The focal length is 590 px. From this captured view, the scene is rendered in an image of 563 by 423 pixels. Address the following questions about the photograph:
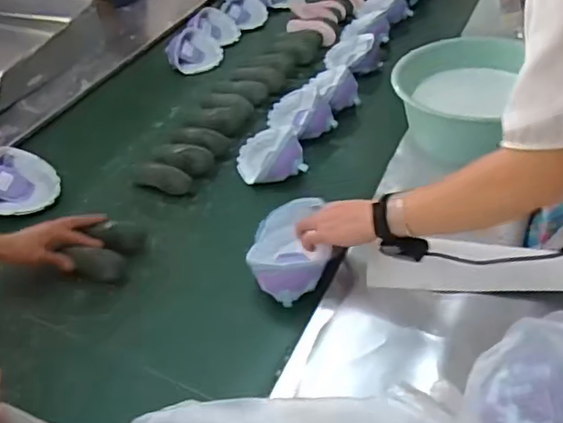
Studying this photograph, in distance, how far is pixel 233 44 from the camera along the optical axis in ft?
5.272

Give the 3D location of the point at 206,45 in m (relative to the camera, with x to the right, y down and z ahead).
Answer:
(-0.201, -0.444, 1.582)

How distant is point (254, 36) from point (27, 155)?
732 mm

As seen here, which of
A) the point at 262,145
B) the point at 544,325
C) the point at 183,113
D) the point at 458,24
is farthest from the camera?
the point at 458,24

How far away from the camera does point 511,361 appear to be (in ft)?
1.792

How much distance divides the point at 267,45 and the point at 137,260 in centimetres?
78.6

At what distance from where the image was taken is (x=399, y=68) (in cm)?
112.7

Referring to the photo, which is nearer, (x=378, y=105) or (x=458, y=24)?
(x=378, y=105)

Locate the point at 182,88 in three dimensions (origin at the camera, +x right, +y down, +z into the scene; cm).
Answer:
(-24.7, -30.8, 147.6)

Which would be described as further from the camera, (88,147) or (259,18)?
(259,18)

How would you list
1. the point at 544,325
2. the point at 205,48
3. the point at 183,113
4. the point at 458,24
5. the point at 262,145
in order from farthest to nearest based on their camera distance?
the point at 458,24 → the point at 205,48 → the point at 183,113 → the point at 262,145 → the point at 544,325

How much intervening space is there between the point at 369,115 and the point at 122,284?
674 mm

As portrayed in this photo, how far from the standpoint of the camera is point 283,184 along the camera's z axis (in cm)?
113.1

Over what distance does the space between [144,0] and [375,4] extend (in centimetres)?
76.0

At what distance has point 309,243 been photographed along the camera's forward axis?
87.7cm

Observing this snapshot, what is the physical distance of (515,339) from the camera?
1.936ft

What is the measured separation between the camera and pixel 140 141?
1.261 metres

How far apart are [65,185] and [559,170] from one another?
2.943 ft

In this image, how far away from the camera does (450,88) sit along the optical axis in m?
1.180

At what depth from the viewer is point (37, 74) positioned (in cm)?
147.8

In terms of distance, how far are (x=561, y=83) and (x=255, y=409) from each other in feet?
1.469

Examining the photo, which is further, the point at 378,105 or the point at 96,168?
the point at 378,105

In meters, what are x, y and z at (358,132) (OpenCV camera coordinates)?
(0.164, -0.168, 1.260)
